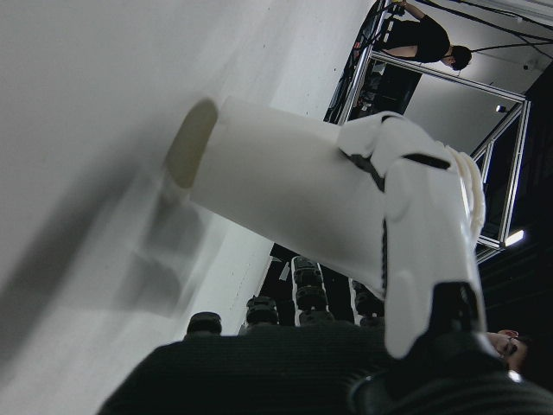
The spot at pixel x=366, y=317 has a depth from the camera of 181 millimeters.
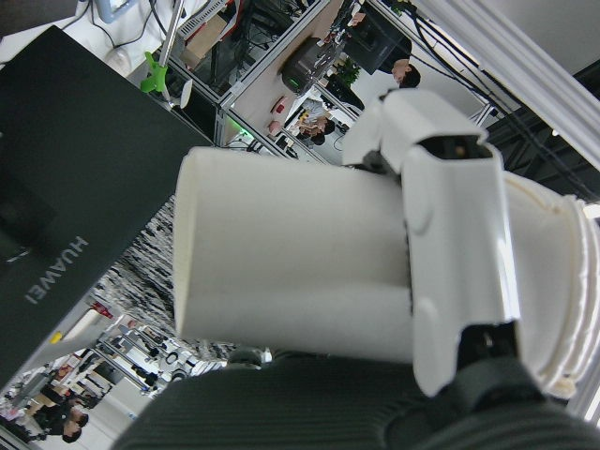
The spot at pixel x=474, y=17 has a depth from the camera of 561 millimeters.
